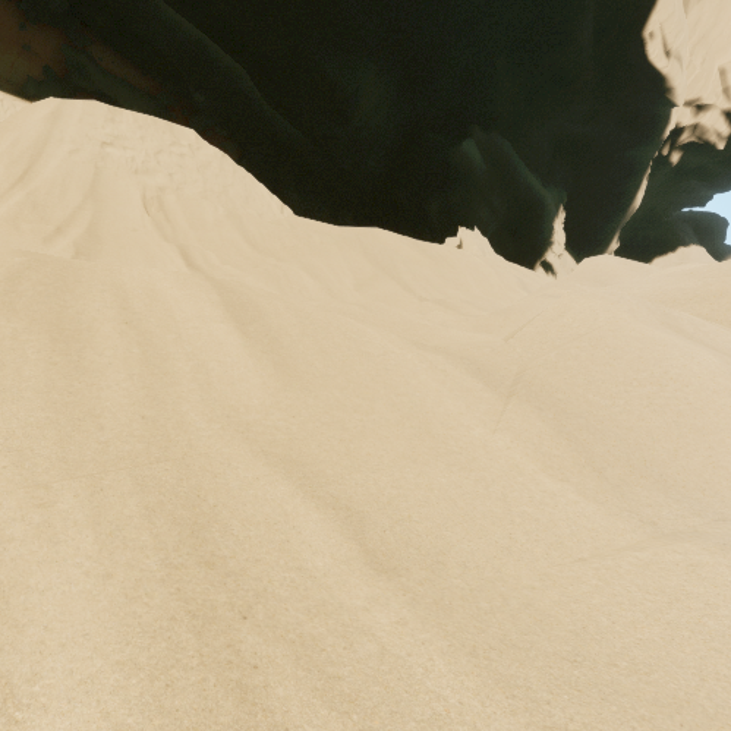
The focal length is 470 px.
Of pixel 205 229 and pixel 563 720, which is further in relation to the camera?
pixel 205 229

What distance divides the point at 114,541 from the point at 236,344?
1735mm

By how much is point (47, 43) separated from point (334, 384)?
2871 centimetres

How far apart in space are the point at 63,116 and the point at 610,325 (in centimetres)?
1306

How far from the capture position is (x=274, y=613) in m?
1.47

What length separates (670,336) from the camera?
3550mm

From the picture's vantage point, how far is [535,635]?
1.51 m

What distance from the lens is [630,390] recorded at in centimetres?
314

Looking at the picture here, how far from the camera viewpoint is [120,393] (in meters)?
2.66

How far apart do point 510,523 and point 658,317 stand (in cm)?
285

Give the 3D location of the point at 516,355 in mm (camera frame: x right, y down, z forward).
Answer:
(1235, -91, 3734)

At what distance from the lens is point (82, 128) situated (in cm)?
1140

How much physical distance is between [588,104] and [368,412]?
1637 inches

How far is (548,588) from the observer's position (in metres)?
1.77

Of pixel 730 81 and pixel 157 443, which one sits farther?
pixel 730 81

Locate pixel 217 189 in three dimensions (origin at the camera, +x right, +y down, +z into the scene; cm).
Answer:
(-434, -525, 1396)

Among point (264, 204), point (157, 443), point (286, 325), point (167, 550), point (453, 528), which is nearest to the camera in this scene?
point (167, 550)

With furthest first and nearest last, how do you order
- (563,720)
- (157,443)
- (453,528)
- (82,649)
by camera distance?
(157,443), (453,528), (82,649), (563,720)

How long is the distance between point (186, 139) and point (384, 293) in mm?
9908

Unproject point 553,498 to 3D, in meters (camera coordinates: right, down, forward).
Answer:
(0.94, 0.66, 2.32)

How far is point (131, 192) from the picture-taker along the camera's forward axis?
35.3 feet

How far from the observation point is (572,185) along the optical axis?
43.3m
